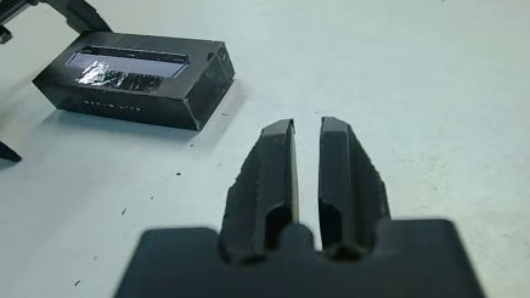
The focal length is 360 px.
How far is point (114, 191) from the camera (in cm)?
18.8
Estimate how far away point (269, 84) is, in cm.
23.3
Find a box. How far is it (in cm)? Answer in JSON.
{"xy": [144, 79], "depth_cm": 21.2}
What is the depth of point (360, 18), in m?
0.271
